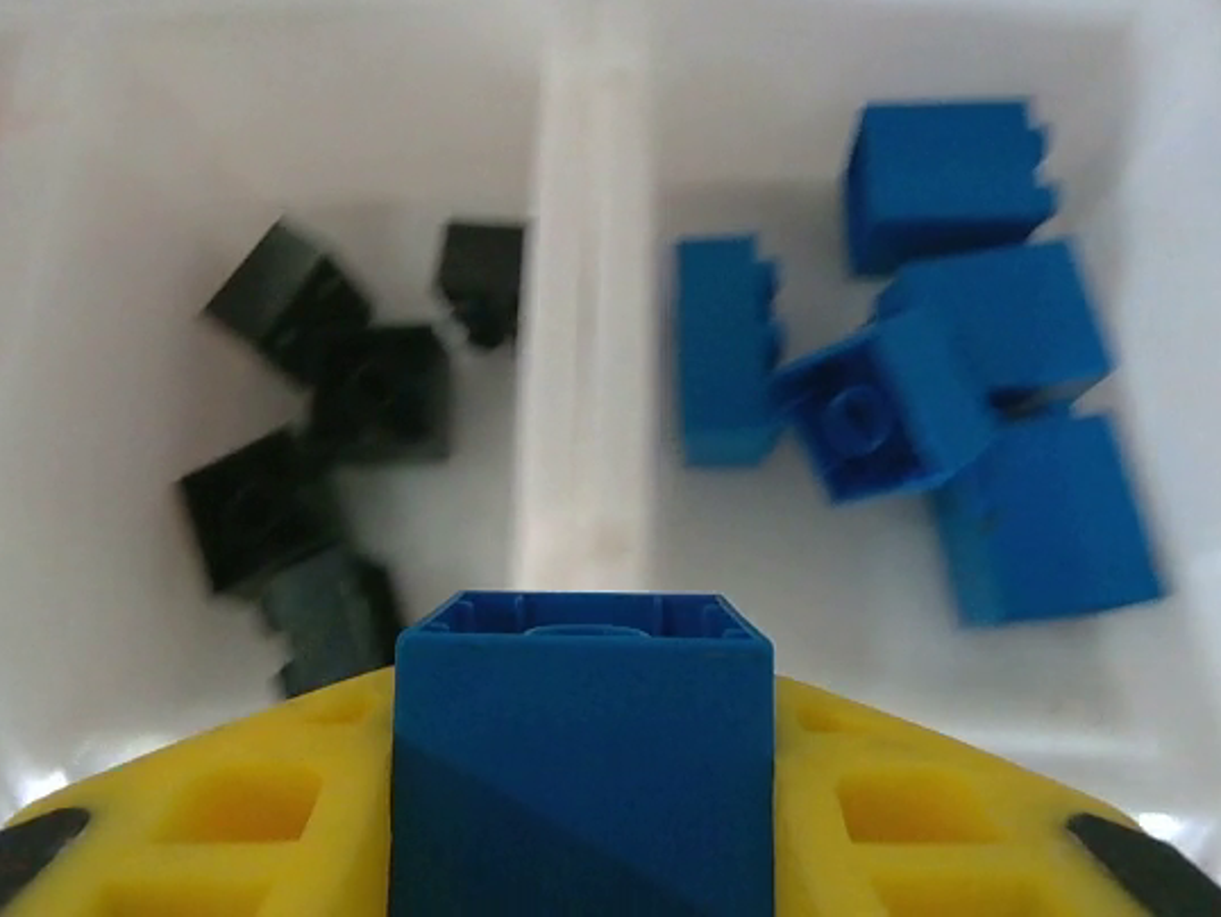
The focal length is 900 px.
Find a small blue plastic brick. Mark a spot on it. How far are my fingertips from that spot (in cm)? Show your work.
Where the fingertips would meet: at (581, 724), depth ≈ 9.3 cm
Small blue plastic brick: at (584, 736), depth ≈ 7.0 cm
Forward = object depth − fingertip depth = 7.0 − 9.3 = -2.3 cm
Right of the fingertips ≈ 0.0 cm
Down from the fingertips ≈ -0.8 cm
Distance = √(forward² + right² + down²) = √((-2.3)² + 0.0² + (-0.8)²) = 2.4 cm
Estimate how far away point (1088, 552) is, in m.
0.175
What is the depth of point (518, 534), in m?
0.147
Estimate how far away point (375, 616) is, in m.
0.195
